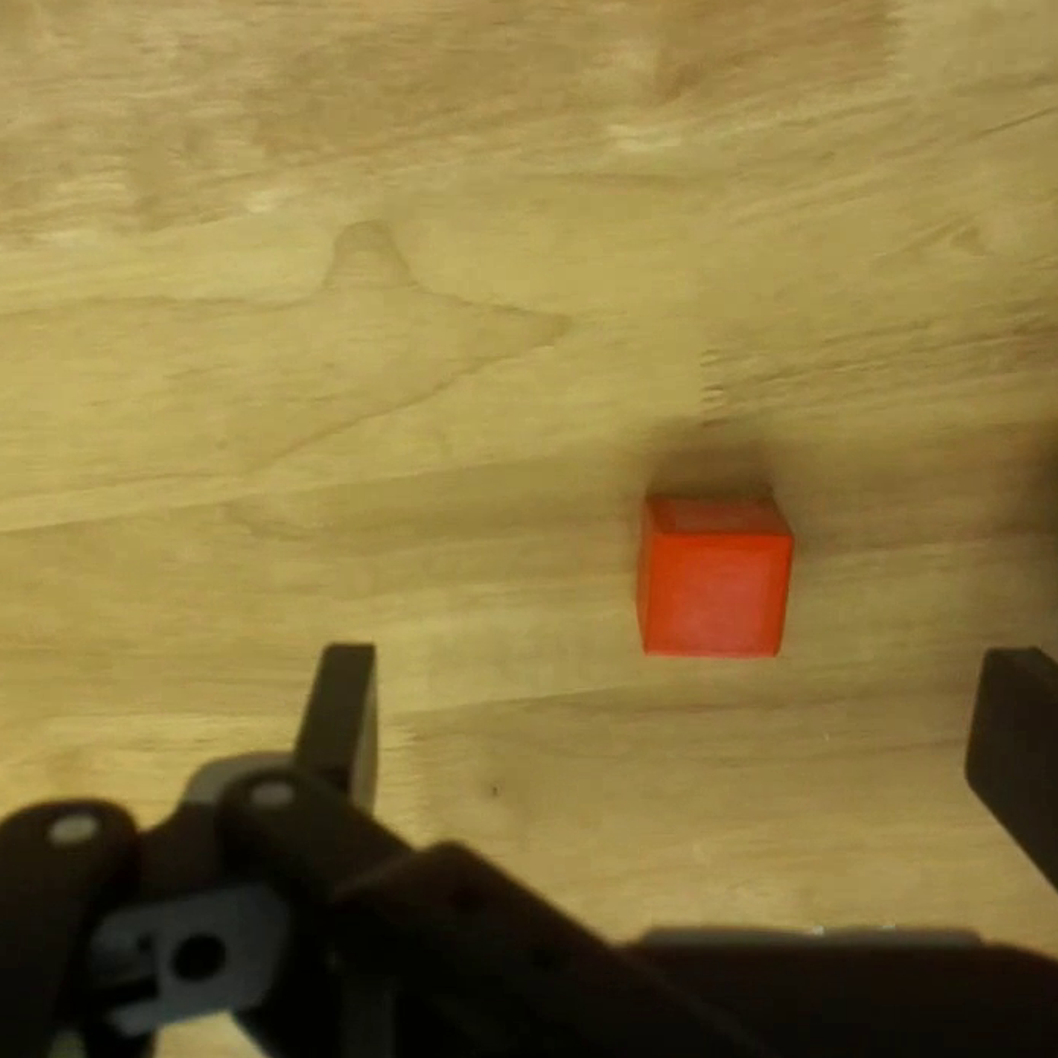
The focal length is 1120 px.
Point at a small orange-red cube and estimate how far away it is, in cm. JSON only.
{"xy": [717, 542], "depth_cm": 29.0}
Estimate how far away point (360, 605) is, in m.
0.34
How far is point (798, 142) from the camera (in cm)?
28.1
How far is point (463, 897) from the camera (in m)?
0.09
